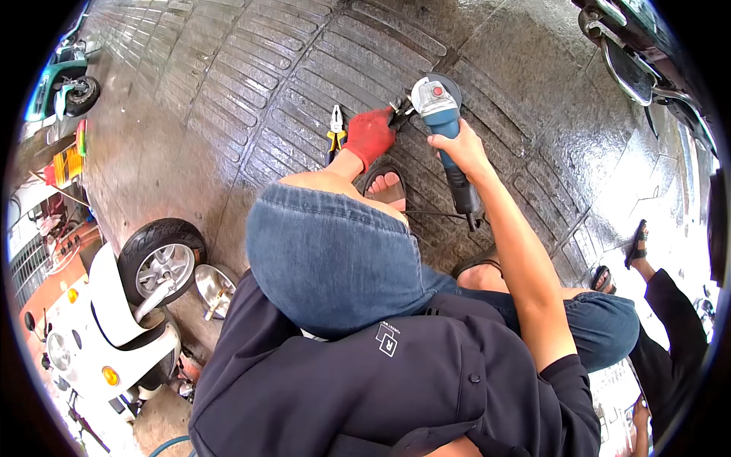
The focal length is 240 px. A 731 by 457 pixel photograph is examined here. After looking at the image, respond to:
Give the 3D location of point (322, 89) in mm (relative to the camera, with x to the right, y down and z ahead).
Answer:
(-110, -333, 485)

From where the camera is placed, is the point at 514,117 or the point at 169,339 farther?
the point at 169,339

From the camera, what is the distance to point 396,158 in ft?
1.755

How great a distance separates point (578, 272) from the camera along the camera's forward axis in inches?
23.43

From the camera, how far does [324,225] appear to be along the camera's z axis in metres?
0.137

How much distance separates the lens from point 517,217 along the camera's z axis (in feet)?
1.004

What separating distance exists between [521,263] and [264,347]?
0.343 metres

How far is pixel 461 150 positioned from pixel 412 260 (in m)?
0.250

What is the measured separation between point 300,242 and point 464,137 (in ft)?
1.175

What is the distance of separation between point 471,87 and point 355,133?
30.2 cm

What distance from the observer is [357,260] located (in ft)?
0.481

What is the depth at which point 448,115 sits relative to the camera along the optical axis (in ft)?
1.218

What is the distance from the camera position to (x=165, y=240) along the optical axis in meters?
0.508

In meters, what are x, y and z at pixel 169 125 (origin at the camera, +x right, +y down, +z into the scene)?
(-0.722, -0.368, 0.553)

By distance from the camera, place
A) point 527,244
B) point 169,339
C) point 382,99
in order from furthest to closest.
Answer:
point 169,339, point 382,99, point 527,244

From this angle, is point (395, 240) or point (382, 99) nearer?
point (395, 240)

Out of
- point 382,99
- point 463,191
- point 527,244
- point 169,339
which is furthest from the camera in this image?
point 169,339

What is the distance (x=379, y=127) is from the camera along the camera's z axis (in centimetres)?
40.7

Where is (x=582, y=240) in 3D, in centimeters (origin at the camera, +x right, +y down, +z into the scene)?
(70.3, 4.3, 52.6)

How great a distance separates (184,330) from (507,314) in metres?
1.550

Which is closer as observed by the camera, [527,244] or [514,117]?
[527,244]

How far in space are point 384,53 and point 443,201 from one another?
390mm

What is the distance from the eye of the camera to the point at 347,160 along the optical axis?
0.396m
